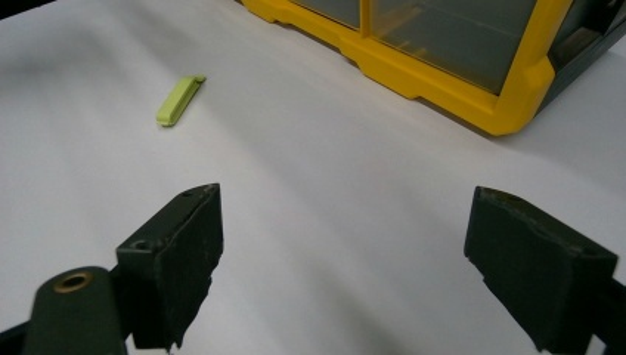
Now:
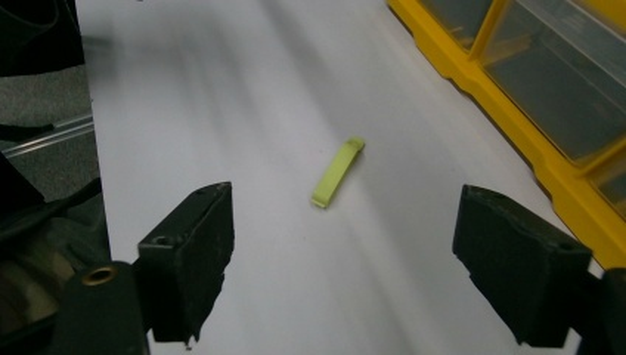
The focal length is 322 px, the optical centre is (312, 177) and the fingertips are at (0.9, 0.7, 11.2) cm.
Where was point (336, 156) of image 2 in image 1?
[175, 87]
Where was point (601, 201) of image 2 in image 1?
[389, 49]
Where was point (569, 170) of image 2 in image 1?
[357, 36]
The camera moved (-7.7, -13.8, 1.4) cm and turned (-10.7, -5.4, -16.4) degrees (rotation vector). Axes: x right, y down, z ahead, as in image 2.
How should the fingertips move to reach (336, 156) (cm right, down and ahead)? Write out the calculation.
Match in image 1: (175, 87)
Lens distortion: small
With the camera's turn undone = (175, 87) rotated by (10.7, 5.4, 16.4) degrees = (240, -11)
Shift in y = -11 - 156 = -167 px
Pixels from centre = -11 - 177 = -188 px
Depth = (focal length * move down - pixels from centre * move ahead) / shift = (322 * (-13.8) - (-188) * 1.4) / (-167) = (-4443.6 - (-263.2)) / (-167) = -4180.4 / (-167) = 25.0 cm
Right of the camera = (x - centre x) * depth / focal length = (336 - 312) * 25.0 / 322 = 1.9 cm
Down from the camera = (y - centre y) * depth / focal length = (156 - 177) * 25.0 / 322 = -1.6 cm
From the fingertips = (right, down, depth) - fingertips = (1.9, -1.6, 25.0) - (0.9, 0.7, 11.2) = (1.0, -2.3, 13.8) cm
Would the fingertips close on that exact spot? no
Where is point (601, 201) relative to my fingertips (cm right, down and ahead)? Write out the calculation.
Match in image 1: (389, 49)
Lens distortion: small
With the camera's turn undone = (389, 49) rotated by (10.7, 5.4, 16.4) degrees = (478, 4)
Shift in y = 4 - 201 = -197 px
Pixels from centre = 4 - 177 = -173 px
Depth = (focal length * move down - pixels from centre * move ahead) / shift = (322 * (-13.8) - (-173) * 1.4) / (-197) = (-4443.6 - (-242.2)) / (-197) = -4201.4 / (-197) = 21.3 cm
Right of the camera: about 19.3 cm
Down from the camera: about 1.6 cm
From the fingertips = (right, down, depth) - fingertips = (19.3, 1.6, 21.3) - (0.9, 0.7, 11.2) = (18.4, 0.9, 10.1) cm
Would the fingertips close on that exact spot? no
